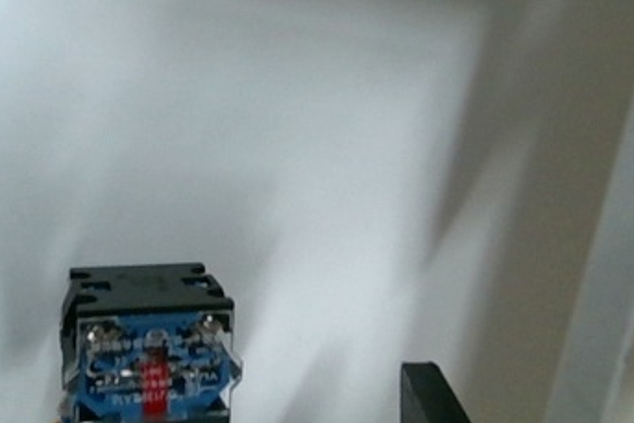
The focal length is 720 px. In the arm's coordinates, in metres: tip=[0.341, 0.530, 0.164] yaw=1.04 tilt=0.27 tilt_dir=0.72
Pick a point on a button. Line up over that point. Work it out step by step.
Button: pixel (150, 385)
Where the gripper would land: (190, 377)
Offset right in the picture ~ -0.011 m
Offset up in the picture ~ 0.009 m
Picture right, in the arm's axes = (cos(yaw), sin(yaw)) = (cos(1.04), sin(1.04)) = (0.506, 0.862)
Picture up, in the arm's axes = (-sin(yaw), cos(yaw)) = (-0.862, 0.506)
Move = offset right * picture right + offset up * picture up = -0.011 * (0.506, 0.862) + 0.009 * (-0.862, 0.506) = (-0.013, -0.005) m
Goal = tip + move = (0.341, 0.530) + (-0.013, -0.005) = (0.328, 0.525) m
Length of the move = sqrt((-0.013)**2 + (-0.005)**2) = 0.014 m
Lined up to begin with (within 0.02 m)? 0.014 < 0.02, so yes
